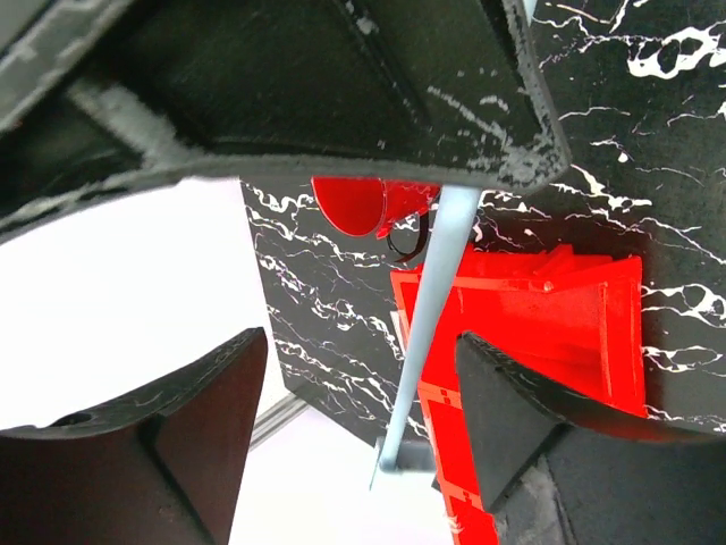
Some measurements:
Q1. Depth order question: does the point at (611, 474) come after the point at (675, 172) going away from the camera?
A1. No

Q2. Measure the straight-line distance from the point at (675, 172) to the point at (611, 474). Answer in centimeters.
A2. 29.5

Q3. From the camera, how far is the point at (589, 24)? Answer in centimeters.
A3. 27.9

Q4. Please report the distance between the lens and the point at (140, 64). Answer in centimeters.
A4. 6.4

Q5. How far off is the point at (436, 271) from whoever took this picture? Answer in centimeters.
A5. 11.8

Q6. From where this photo was taken, how far away is the point at (41, 237)? Answer in centimeters.
A6. 49.0

Q7. Range to the point at (701, 179)? Answer in centimeters.
A7. 27.0

Q8. I'd like to know the distance between the point at (701, 179) and the point at (436, 271). Answer in centimeters.
A8. 25.0

